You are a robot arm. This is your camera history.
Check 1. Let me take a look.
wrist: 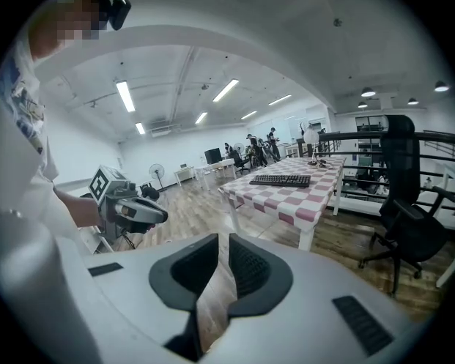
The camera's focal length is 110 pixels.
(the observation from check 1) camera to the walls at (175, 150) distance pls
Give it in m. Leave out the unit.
5.72
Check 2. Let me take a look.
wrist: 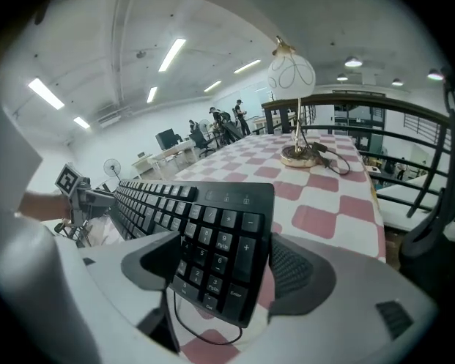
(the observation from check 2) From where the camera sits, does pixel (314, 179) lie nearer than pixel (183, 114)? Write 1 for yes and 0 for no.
1
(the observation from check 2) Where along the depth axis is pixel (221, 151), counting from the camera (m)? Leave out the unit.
0.76
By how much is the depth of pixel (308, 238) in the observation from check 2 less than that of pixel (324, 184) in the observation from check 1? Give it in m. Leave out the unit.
0.40
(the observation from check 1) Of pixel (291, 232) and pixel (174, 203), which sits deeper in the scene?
pixel (174, 203)
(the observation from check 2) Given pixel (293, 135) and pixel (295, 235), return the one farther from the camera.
pixel (293, 135)
